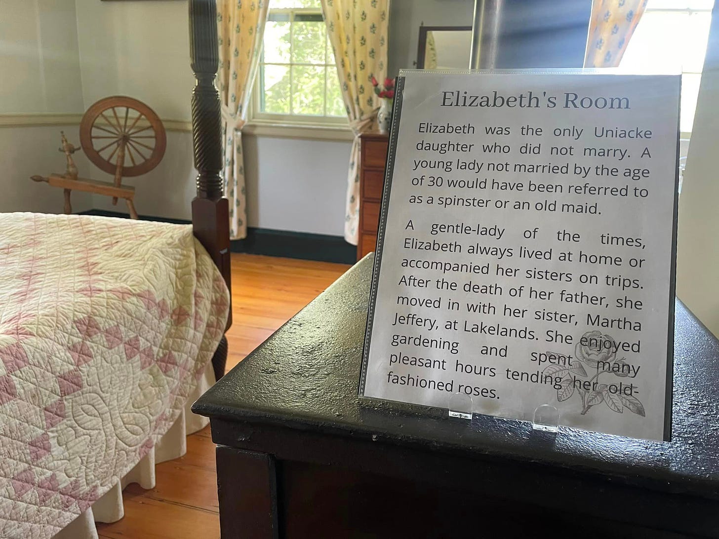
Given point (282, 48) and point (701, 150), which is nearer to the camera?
point (701, 150)

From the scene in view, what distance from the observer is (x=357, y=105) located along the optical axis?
355cm

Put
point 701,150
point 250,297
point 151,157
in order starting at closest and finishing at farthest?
point 701,150 < point 250,297 < point 151,157

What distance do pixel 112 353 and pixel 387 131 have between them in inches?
92.3

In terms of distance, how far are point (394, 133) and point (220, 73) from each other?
11.9ft

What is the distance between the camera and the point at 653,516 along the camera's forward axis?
1.25 ft

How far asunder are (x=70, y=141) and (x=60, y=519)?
12.1 feet

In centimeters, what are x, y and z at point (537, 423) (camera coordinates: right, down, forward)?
(13, 11, 40)

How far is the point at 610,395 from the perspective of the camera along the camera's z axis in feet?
1.26

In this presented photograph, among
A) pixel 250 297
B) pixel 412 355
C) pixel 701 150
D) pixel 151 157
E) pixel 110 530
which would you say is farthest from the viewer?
pixel 151 157

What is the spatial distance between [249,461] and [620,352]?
29 cm

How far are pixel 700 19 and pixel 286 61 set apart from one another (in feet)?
7.98

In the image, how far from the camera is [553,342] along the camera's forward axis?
39 centimetres

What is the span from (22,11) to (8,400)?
145 inches

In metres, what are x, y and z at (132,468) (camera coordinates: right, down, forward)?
(-0.56, 0.49, 1.38)

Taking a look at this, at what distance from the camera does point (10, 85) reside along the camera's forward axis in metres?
3.67

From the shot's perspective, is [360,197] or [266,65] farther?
[266,65]

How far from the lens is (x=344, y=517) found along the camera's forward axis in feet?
1.52

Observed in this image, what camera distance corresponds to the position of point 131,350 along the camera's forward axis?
4.47 feet

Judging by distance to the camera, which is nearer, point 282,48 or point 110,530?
point 110,530

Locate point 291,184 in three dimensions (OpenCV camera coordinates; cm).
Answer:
(-47, -59, 392)

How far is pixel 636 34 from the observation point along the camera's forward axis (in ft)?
10.2

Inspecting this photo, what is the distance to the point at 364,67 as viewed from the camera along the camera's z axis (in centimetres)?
348
